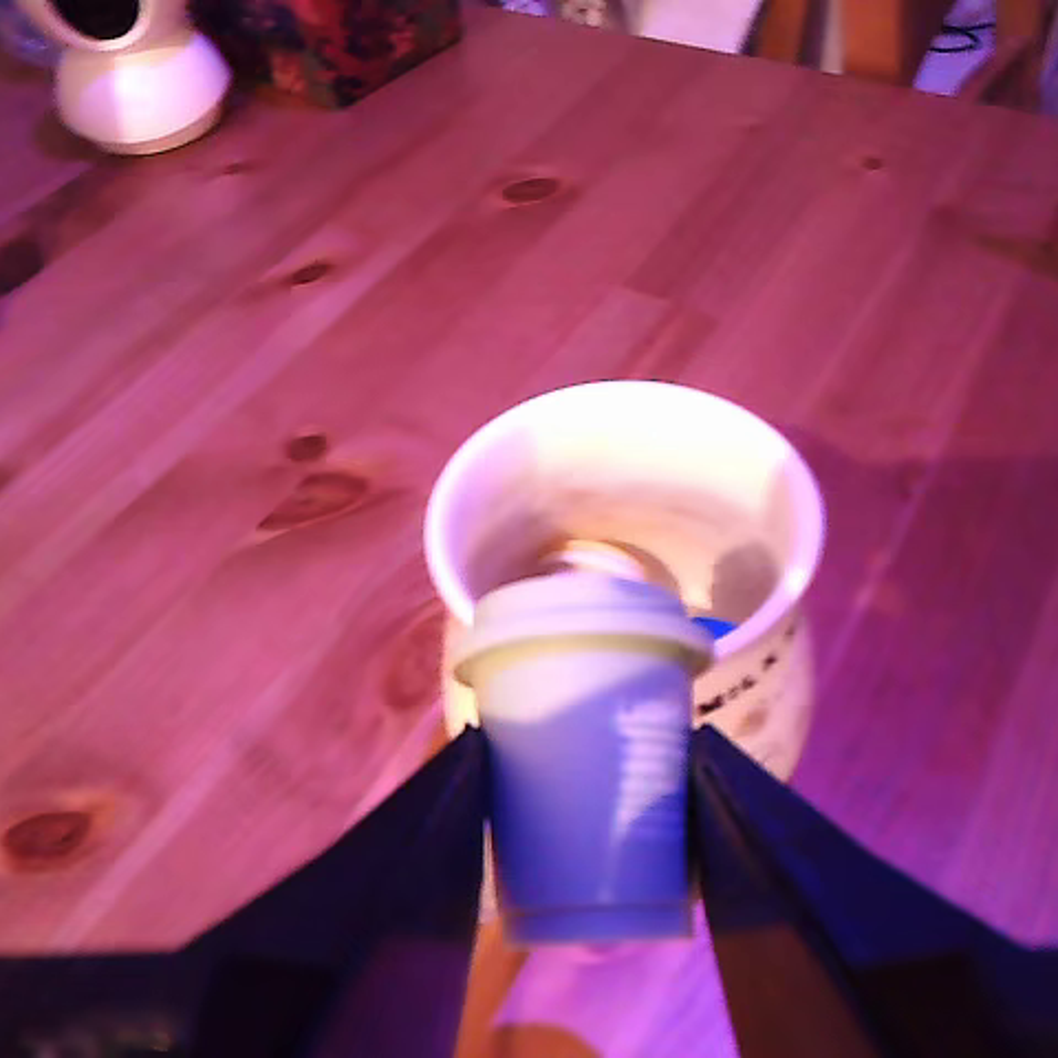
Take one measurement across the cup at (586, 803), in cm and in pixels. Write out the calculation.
Physical size ≈ 4.2 cm
Edge pixels: (580, 571), (591, 941)
Size in pixels = √((591 - 580)² + (941 - 571)²) = 370 px
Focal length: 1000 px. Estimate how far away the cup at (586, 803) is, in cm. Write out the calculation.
Depth = focal length × physical size / size in pixels = 1000 × 4.2 / 370 = 11.4 cm
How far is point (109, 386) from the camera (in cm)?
37.0
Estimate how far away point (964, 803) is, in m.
0.251
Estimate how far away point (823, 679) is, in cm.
27.6
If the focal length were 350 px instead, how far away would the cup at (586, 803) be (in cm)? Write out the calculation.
Depth = focal length × physical size / size in pixels = 350 × 4.2 / 370 = 4.0 cm
